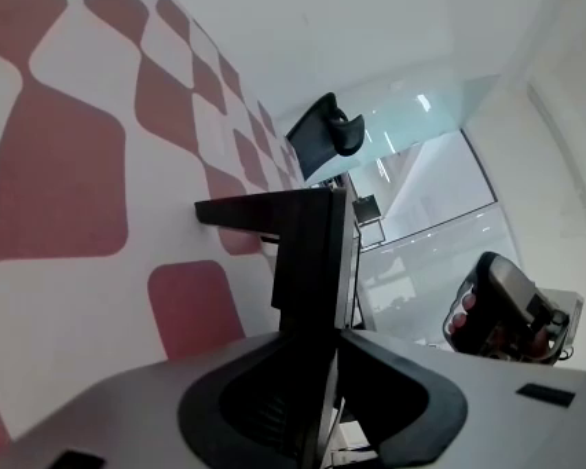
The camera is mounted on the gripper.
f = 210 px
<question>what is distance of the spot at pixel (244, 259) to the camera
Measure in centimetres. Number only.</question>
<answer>17.7</answer>
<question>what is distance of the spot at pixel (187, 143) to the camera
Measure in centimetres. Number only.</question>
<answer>15.2</answer>
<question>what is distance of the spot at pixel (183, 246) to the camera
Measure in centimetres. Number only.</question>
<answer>12.0</answer>
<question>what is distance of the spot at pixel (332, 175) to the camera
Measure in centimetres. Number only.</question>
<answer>202.7</answer>
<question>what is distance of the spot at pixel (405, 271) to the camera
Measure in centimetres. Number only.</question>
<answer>178.3</answer>
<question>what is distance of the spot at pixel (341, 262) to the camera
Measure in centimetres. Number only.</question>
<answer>10.1</answer>
